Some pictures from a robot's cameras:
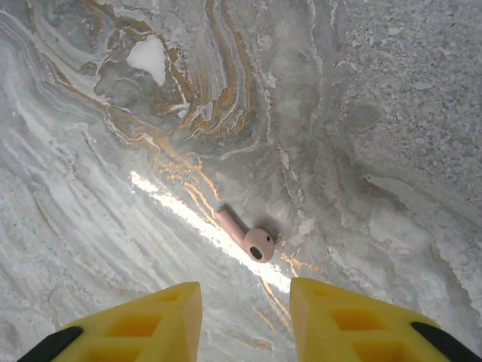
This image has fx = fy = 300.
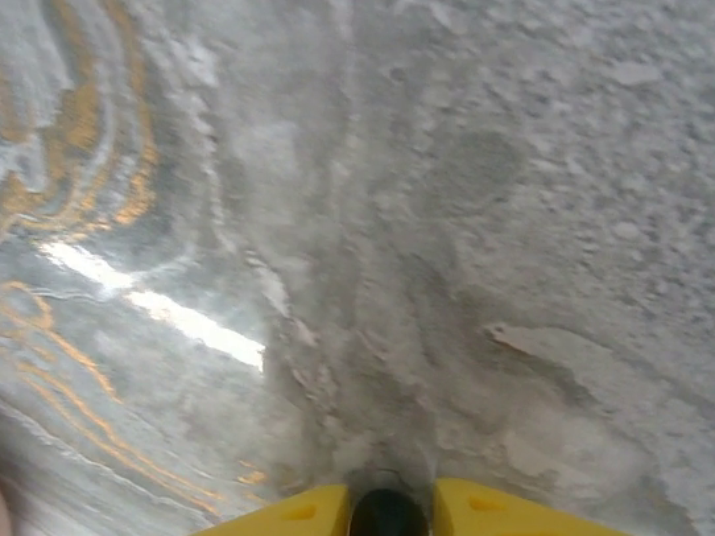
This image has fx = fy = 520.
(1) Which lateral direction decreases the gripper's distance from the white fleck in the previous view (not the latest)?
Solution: left
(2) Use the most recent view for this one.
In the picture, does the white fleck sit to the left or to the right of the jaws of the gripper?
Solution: right
